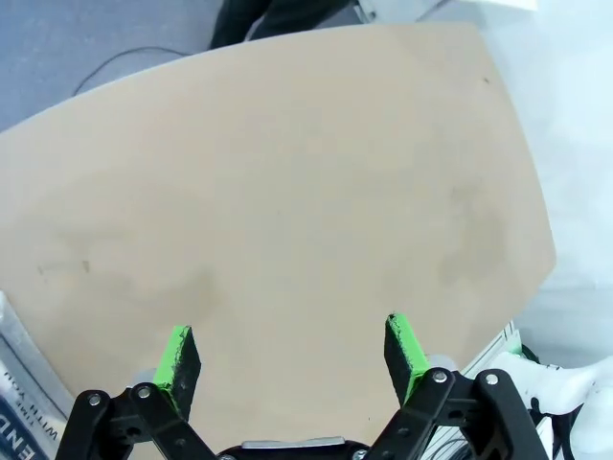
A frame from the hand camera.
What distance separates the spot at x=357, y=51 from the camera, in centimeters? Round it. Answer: It's 46 cm away.
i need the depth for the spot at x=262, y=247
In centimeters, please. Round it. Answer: About 39 cm from the camera.
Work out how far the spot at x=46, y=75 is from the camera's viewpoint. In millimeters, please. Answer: That's 982 mm.
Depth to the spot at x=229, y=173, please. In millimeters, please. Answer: Close to 383 mm.
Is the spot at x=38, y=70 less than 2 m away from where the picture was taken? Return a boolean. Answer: true
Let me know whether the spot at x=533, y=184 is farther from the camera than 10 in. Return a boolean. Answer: true
